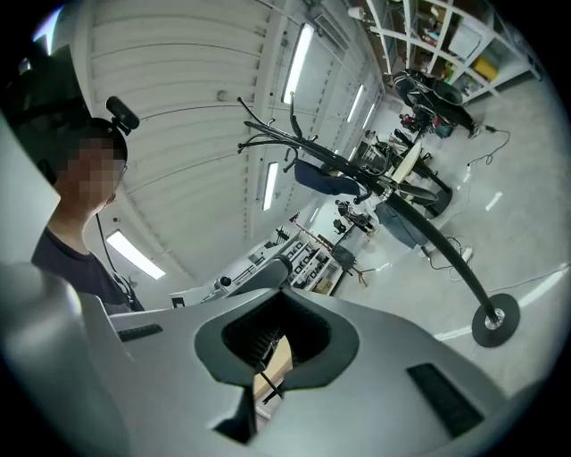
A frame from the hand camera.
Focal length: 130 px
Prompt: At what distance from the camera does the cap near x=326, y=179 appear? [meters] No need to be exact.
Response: 0.4m

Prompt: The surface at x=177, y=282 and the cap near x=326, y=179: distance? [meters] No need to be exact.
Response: 3.7m

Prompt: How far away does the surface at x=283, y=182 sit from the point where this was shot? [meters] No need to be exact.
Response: 3.6m

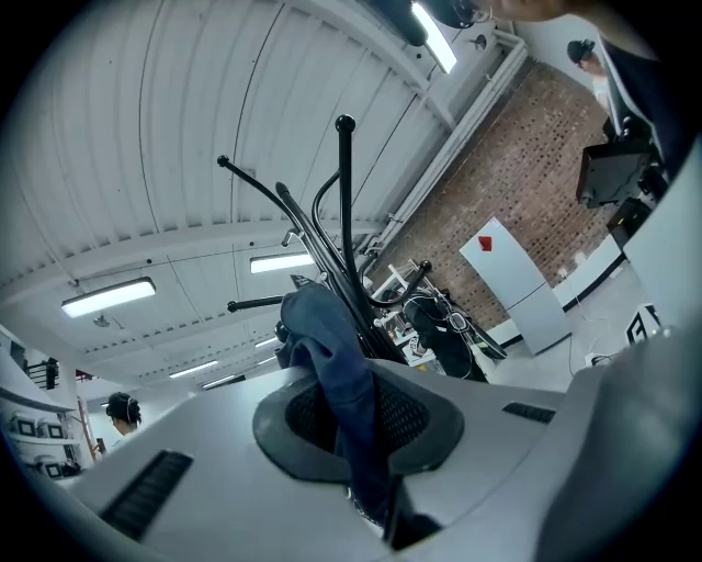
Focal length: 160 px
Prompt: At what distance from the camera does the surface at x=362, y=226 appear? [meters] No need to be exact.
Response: 2.6m

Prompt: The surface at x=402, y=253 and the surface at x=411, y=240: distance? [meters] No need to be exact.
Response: 0.3m

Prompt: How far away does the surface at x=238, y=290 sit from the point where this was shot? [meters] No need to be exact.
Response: 2.3m

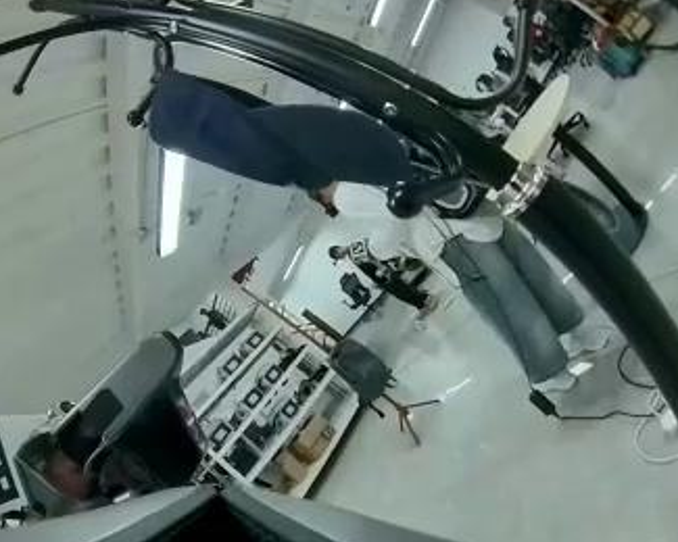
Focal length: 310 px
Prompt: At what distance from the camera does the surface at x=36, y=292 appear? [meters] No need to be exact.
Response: 1.7m

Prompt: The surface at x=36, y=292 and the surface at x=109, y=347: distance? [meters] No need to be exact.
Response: 1.6m

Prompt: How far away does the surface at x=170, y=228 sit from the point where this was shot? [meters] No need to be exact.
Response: 2.4m

